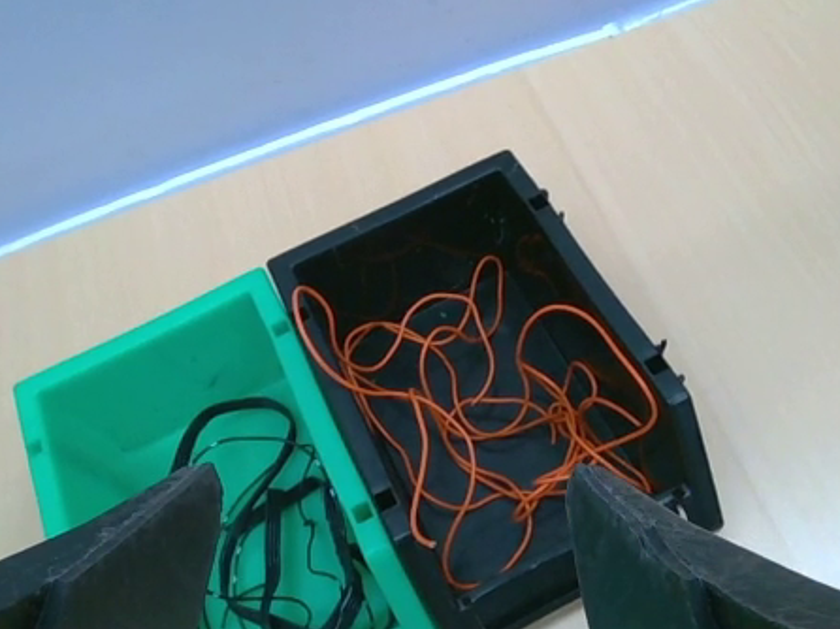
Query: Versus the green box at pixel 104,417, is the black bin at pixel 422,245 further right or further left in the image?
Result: Right.
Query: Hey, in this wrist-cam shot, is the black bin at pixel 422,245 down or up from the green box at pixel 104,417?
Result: Up.
